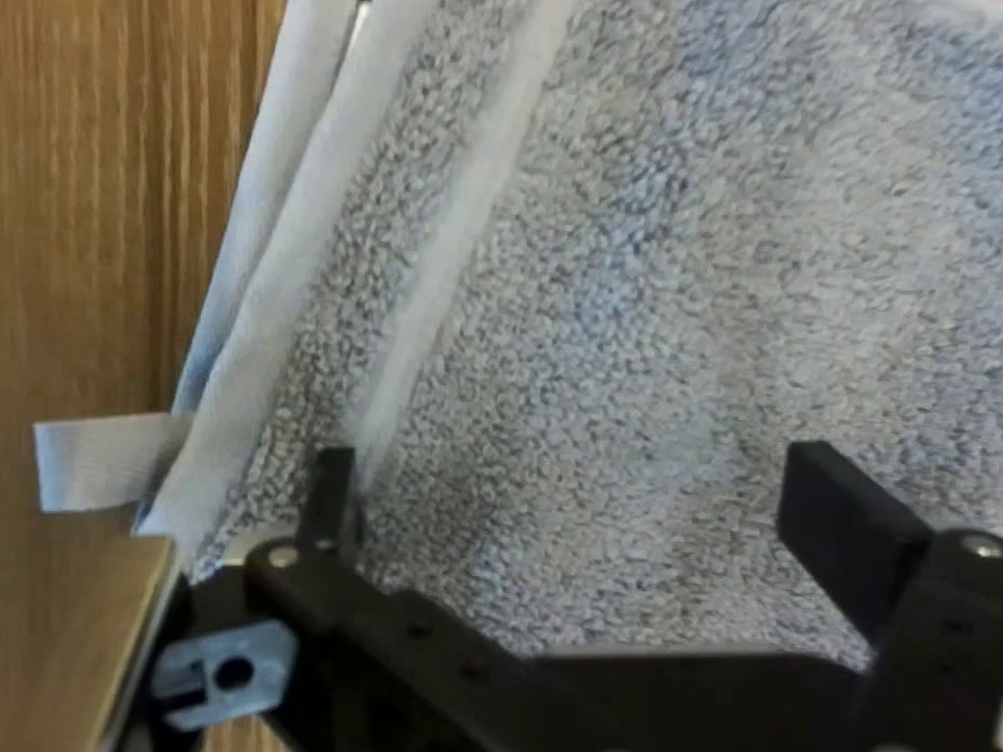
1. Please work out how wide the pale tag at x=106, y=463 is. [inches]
0.7 inches
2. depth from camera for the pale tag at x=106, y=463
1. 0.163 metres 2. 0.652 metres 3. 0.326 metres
1
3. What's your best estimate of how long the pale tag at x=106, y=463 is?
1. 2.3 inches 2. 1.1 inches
2
